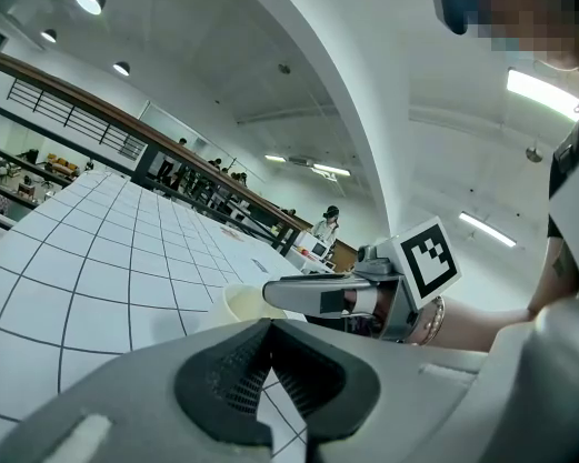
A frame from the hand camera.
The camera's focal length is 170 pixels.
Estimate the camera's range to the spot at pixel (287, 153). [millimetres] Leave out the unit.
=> 5344
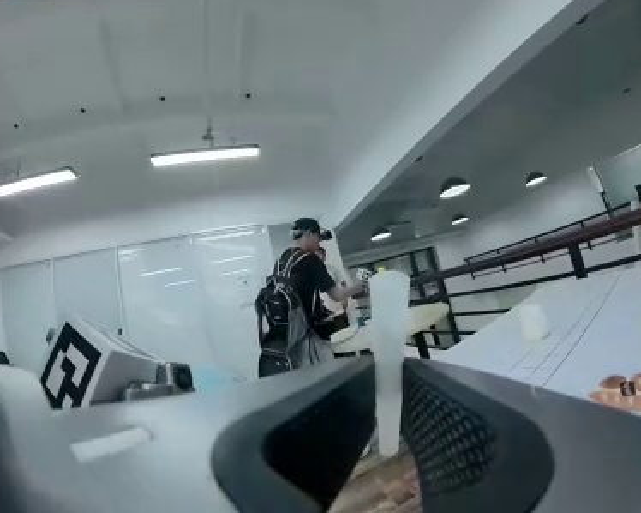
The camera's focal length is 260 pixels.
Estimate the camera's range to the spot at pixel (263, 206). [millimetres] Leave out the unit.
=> 4020
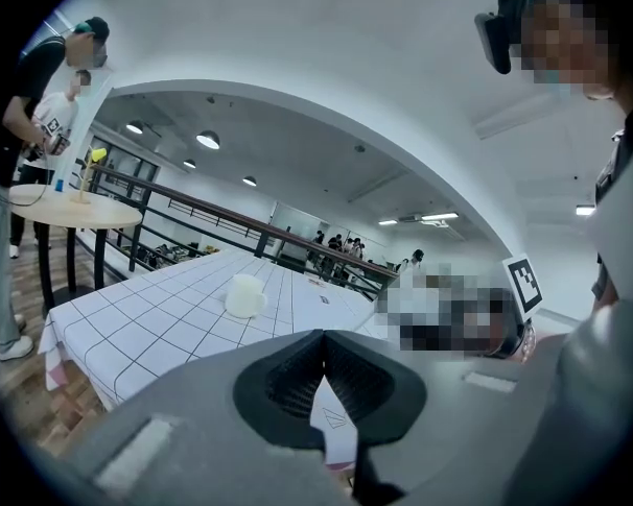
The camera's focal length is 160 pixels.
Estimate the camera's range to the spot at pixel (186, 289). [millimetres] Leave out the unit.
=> 355
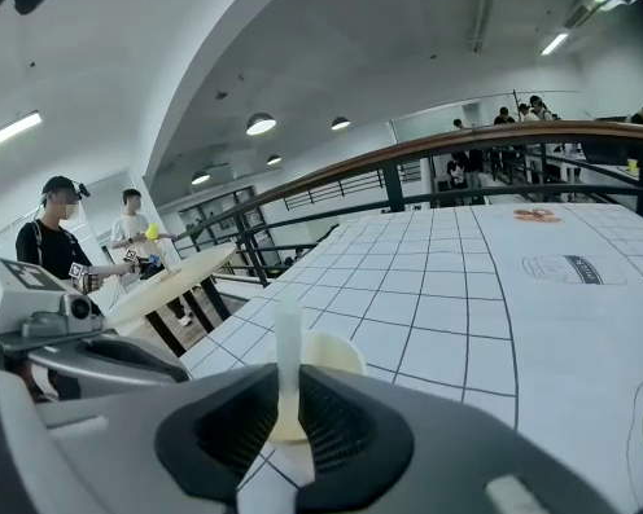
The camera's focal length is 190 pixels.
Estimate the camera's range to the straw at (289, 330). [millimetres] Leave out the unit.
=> 93
